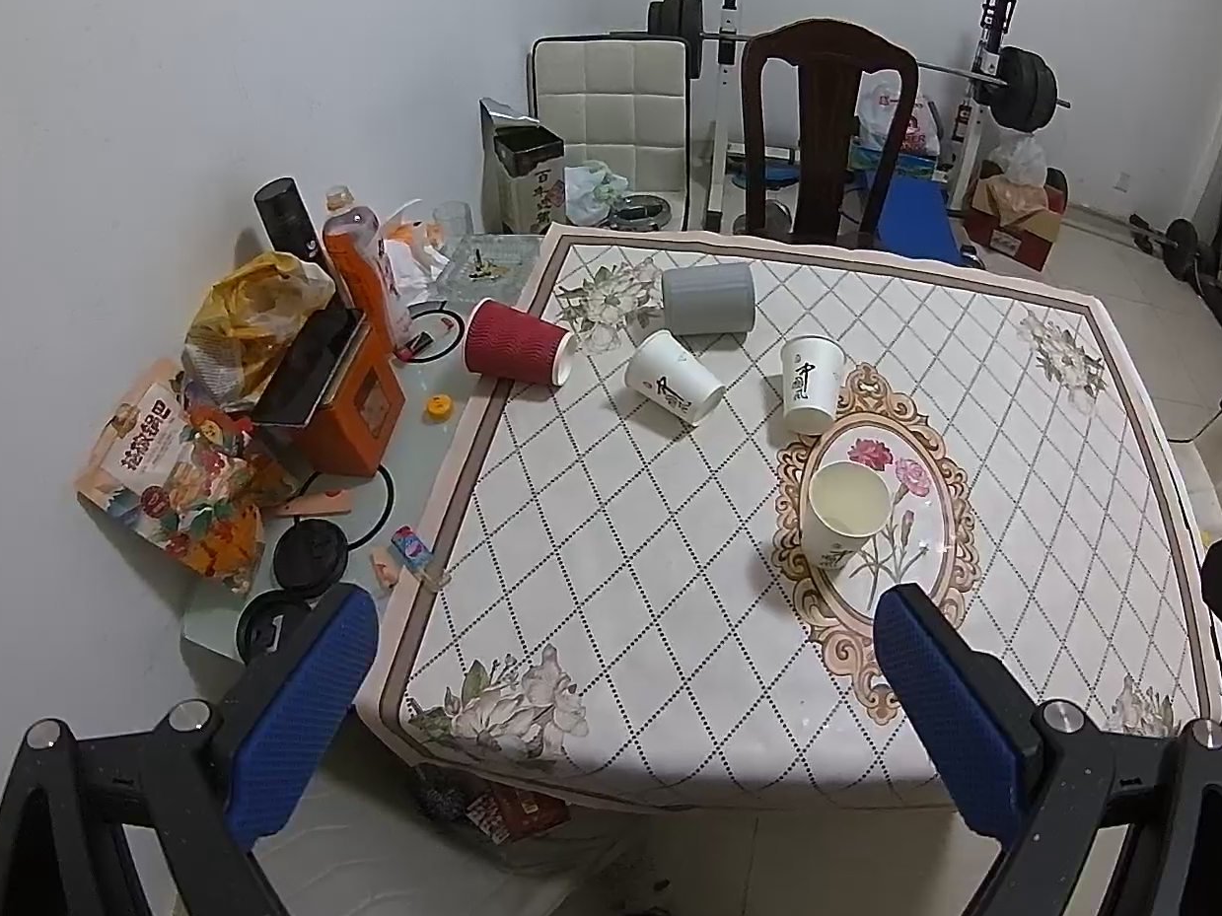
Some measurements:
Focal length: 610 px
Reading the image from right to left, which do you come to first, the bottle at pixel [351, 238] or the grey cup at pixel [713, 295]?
The grey cup.
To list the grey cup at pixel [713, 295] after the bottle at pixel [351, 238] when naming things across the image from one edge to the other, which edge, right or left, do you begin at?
Left.
